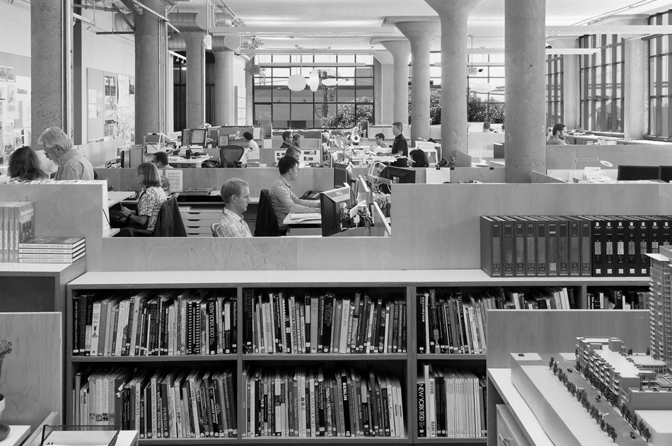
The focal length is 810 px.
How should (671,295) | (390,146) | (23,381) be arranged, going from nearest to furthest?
(671,295)
(23,381)
(390,146)

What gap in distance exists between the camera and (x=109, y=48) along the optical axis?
19512 mm

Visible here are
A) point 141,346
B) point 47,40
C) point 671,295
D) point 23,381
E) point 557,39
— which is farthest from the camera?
point 557,39

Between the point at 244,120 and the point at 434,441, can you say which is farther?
the point at 244,120

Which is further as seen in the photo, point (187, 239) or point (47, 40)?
point (47, 40)

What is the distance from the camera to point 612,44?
21238mm

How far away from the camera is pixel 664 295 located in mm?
2146

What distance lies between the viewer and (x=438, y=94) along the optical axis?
33875 millimetres

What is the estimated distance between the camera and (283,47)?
28473mm

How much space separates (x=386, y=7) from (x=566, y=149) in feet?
30.9

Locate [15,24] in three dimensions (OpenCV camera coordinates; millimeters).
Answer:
(-5199, -3223, 12925)

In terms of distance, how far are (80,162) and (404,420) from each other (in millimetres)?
3240

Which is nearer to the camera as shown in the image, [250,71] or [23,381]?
[23,381]

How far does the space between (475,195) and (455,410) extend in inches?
46.2

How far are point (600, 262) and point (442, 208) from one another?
2.85 ft

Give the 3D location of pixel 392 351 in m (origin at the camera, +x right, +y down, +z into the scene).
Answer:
(0.29, 0.65, 4.10)

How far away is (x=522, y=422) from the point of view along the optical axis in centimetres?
219

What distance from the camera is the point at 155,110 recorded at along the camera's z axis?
16.7 meters

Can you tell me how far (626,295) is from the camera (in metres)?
4.25

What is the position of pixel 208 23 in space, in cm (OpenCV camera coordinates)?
(-251, -392, 1569)

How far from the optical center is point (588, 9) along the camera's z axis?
1978 centimetres

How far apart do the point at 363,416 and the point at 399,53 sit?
23.3m

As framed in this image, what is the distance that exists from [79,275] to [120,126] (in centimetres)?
1713
